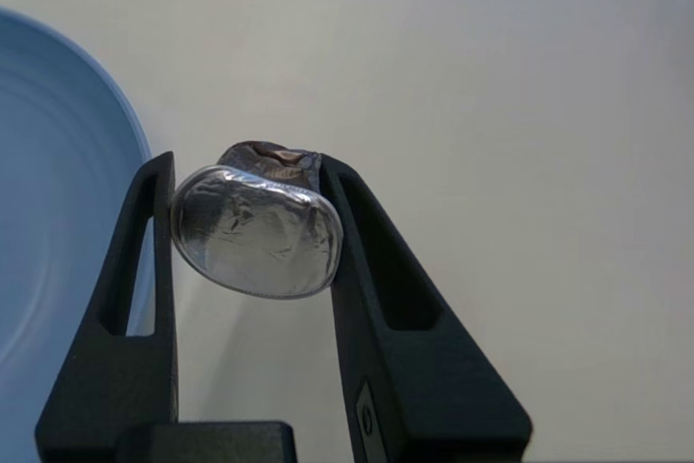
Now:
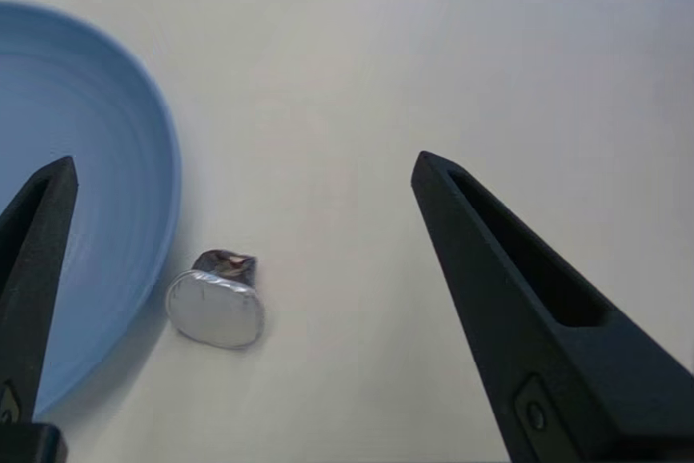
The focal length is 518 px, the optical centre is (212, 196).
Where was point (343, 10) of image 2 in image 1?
out of view
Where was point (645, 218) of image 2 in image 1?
[681, 205]
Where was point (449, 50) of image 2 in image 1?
[449, 29]
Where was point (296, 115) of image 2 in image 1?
[288, 113]
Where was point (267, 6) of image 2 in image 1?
out of view
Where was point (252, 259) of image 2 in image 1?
moved
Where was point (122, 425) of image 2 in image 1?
out of view
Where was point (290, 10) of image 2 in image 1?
out of view
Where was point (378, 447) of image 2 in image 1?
out of view
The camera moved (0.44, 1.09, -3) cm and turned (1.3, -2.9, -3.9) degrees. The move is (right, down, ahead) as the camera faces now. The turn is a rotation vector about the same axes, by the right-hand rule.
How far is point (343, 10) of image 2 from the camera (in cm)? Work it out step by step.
Match in image 1: out of view, so can't triangulate
Depth ≈ 27.5 cm
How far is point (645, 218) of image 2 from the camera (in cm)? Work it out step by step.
Match in image 1: (681, 205)
Lens distortion: too large to triangulate
Depth ≈ 21.2 cm
